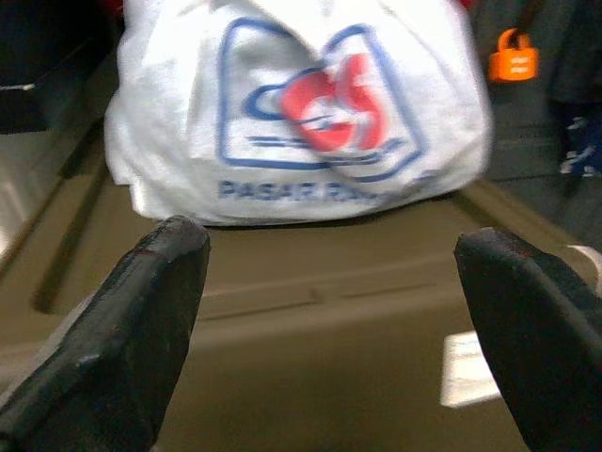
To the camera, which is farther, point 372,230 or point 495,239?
point 372,230

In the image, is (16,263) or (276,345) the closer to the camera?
(276,345)

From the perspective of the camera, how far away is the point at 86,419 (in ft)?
0.177

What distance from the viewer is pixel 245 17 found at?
0.217 meters

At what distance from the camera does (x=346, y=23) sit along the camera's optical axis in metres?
0.205

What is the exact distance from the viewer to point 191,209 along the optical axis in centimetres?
25.7

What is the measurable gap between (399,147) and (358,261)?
80 millimetres

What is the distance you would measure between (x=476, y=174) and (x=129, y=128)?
0.825 feet

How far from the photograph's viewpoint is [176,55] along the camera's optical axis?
22.4cm

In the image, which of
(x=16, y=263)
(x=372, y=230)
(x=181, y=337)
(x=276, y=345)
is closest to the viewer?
(x=181, y=337)

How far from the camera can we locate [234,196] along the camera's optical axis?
0.799 ft

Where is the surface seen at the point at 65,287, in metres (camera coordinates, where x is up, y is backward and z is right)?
(-0.037, -0.227, -0.140)

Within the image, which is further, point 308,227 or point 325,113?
point 308,227

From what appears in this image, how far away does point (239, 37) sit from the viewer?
0.219 meters

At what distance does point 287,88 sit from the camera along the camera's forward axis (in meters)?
0.227

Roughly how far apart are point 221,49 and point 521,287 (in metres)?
0.206

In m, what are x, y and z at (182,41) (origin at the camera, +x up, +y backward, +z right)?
(0.107, -0.223, -0.069)

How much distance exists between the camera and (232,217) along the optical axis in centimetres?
25.4

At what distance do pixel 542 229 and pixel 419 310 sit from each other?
0.142 m

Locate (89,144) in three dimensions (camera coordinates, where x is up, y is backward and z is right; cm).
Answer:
(7.7, -37.0, -20.4)

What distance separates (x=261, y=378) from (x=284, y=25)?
0.186 meters

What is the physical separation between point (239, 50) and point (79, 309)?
195mm

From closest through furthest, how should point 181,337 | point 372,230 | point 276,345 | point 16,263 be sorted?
point 181,337, point 276,345, point 16,263, point 372,230
